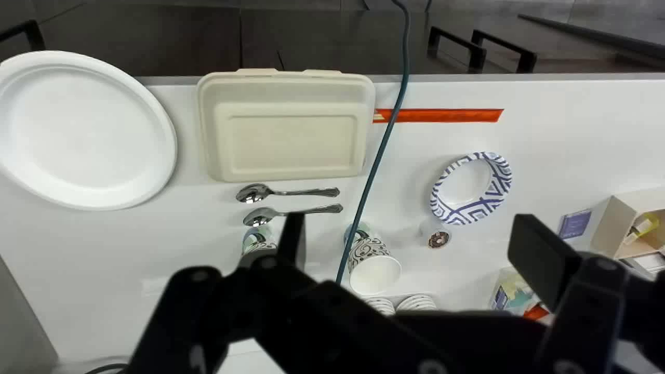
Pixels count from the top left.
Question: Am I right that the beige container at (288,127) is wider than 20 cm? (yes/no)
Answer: no

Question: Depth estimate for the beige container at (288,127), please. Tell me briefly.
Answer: Close to 47.4 cm.

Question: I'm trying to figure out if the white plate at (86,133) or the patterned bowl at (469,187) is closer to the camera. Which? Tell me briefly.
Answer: It's the white plate.

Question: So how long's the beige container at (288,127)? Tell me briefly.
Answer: Estimated 21.7 cm.

